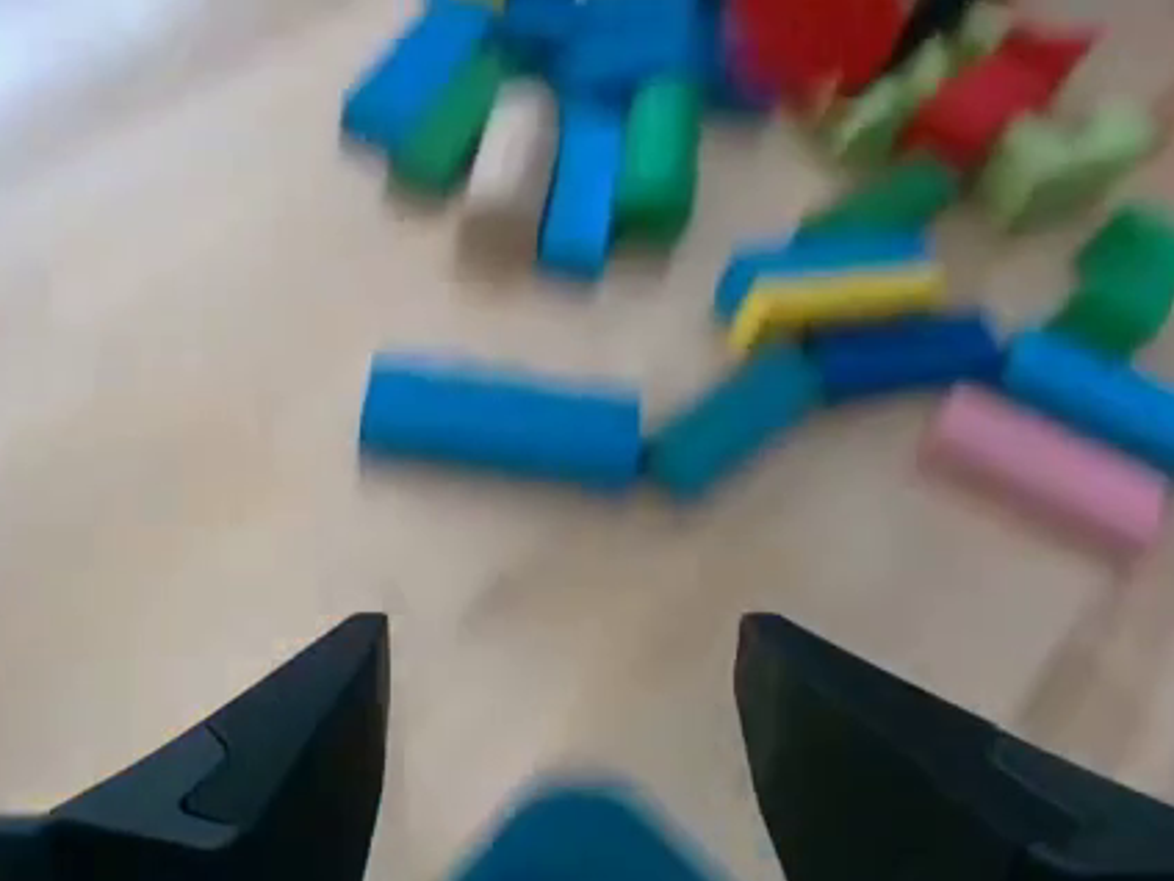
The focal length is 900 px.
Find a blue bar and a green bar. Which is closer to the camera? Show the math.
Blue bar: pixel (477, 414), depth: about 29.2 cm
Green bar: pixel (654, 192), depth: about 33.4 cm
Compare the depths: 29.2 < 33.4
Closer: blue bar
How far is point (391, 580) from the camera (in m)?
0.277
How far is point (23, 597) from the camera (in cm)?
26.4
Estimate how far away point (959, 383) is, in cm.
33.1
